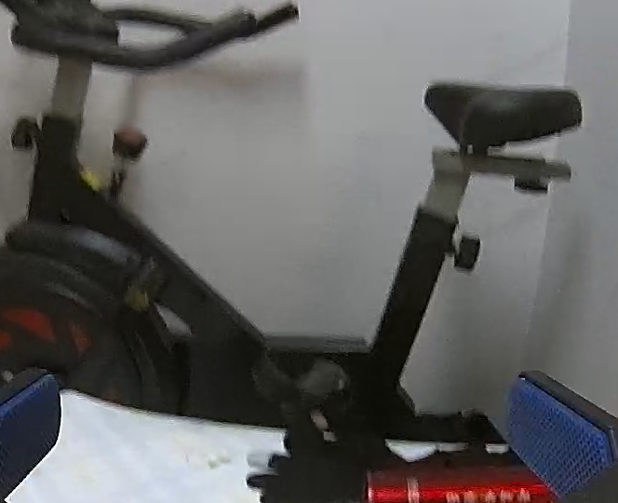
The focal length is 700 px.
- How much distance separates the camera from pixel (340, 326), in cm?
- 134.2 cm
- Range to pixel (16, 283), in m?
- 1.063 m
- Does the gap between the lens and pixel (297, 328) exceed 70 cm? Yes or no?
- yes
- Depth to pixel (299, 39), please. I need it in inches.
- 46.5 in
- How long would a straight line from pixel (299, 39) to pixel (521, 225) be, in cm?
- 53.7 cm
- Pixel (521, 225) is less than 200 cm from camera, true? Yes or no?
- yes
